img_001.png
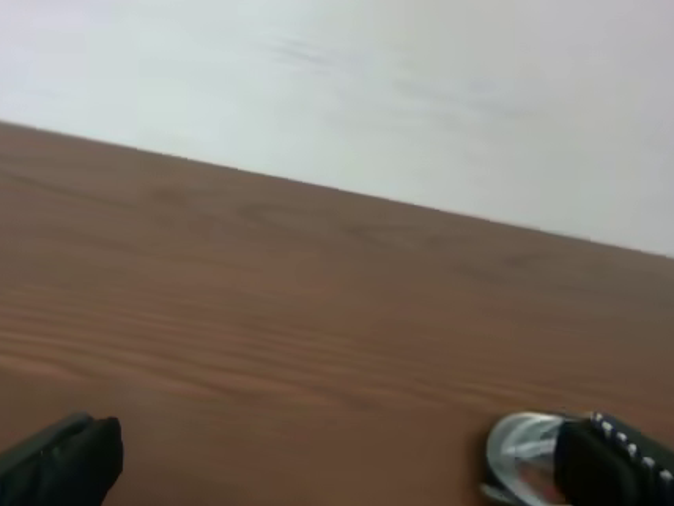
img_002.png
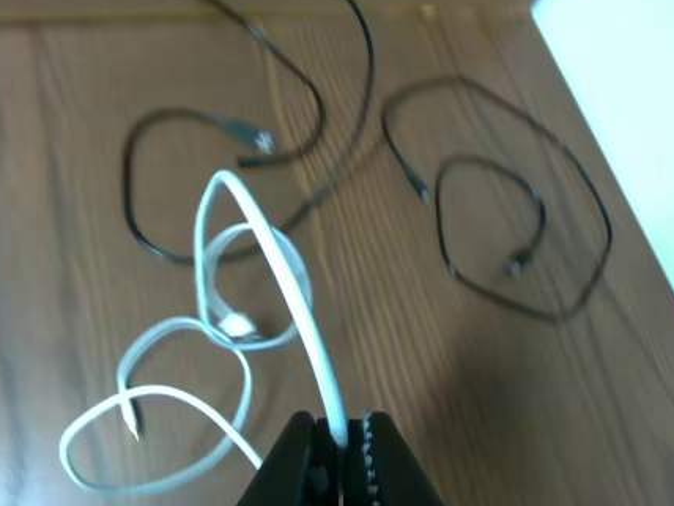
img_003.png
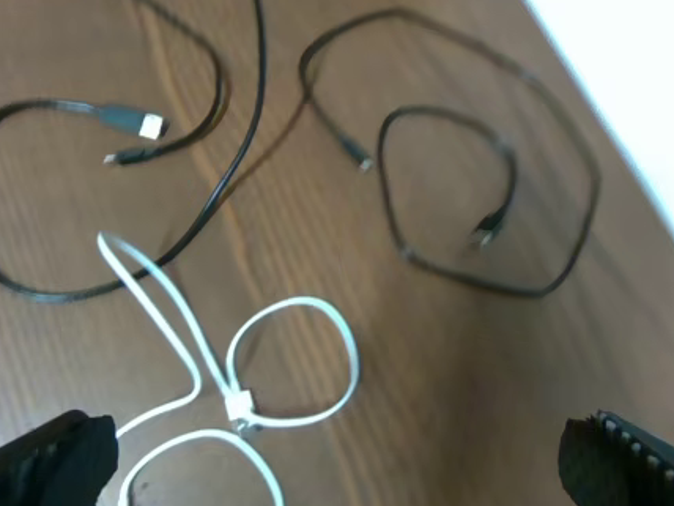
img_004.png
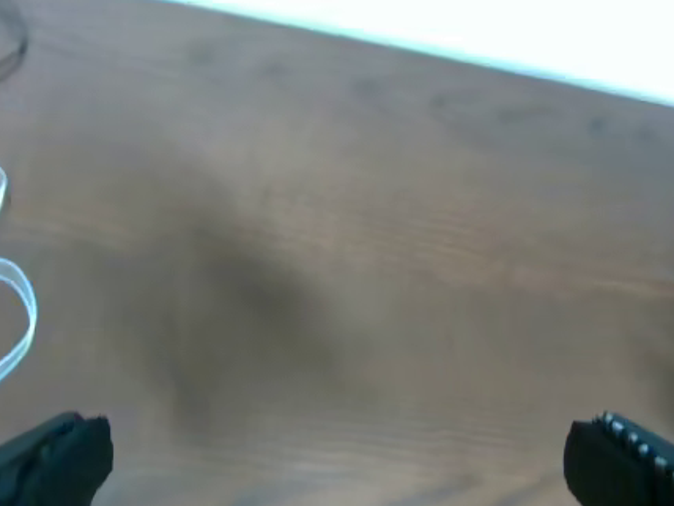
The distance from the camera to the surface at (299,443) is 0.39 m.
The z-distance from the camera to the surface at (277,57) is 0.59 m.
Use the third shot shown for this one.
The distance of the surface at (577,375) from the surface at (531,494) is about 0.09 m.
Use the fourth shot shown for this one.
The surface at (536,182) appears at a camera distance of 0.60 m.
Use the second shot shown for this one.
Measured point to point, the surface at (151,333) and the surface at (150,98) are 0.21 m apart.
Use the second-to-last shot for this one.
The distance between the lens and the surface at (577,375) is 0.37 m.
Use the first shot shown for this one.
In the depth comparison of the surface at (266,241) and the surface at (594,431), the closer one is the surface at (594,431).
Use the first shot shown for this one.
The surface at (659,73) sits 0.63 m from the camera.
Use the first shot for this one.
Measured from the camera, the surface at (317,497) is 0.27 m away.
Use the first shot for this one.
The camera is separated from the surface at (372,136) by 0.61 m.
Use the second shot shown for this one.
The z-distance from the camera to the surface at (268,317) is 0.40 m.
